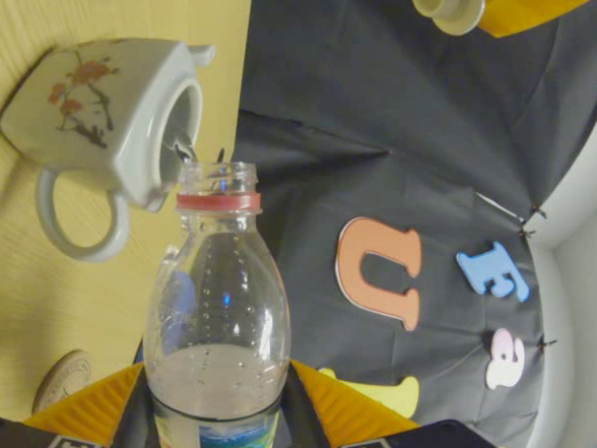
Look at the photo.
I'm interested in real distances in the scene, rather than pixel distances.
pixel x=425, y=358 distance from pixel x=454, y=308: 15.4 cm
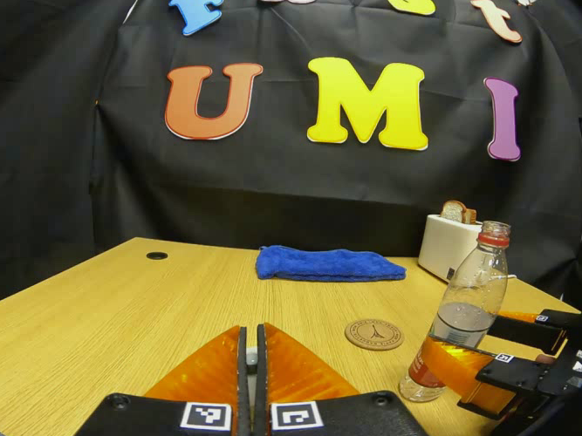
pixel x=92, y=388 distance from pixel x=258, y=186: 63.3 cm
